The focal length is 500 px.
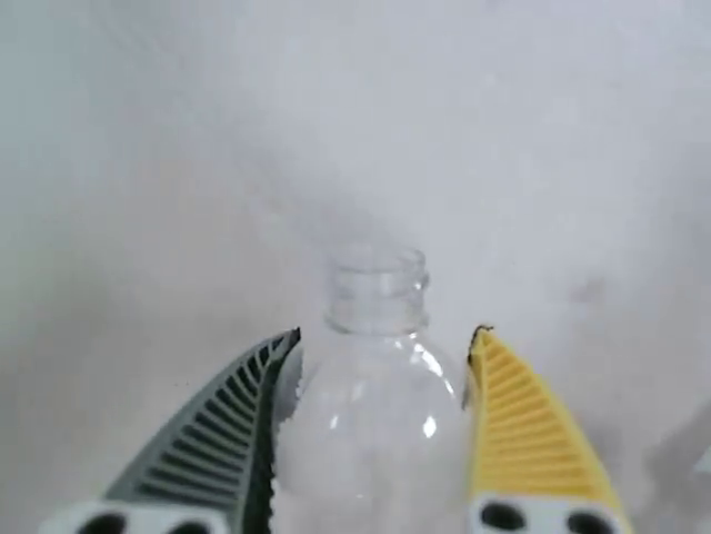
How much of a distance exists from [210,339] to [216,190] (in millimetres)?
59

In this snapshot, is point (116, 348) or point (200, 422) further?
point (116, 348)

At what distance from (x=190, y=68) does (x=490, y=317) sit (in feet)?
0.529

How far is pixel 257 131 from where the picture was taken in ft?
0.683

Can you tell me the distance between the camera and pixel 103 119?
19.7 cm

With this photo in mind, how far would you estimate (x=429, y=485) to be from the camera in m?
0.101

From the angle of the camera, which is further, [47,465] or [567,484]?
[47,465]

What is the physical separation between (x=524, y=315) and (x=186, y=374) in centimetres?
13.2

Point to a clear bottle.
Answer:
(372,412)

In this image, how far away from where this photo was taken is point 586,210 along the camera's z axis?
0.229 meters

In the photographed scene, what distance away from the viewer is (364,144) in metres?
0.217

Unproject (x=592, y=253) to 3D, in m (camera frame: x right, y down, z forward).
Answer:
(0.104, -0.006, 0.223)

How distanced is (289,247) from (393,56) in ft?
0.360

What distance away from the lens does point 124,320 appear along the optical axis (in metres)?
0.175

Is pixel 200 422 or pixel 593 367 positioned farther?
pixel 593 367

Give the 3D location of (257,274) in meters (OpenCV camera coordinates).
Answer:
(-0.038, 0.003, 0.189)

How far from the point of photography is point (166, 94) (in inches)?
8.09

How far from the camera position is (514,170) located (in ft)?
0.749
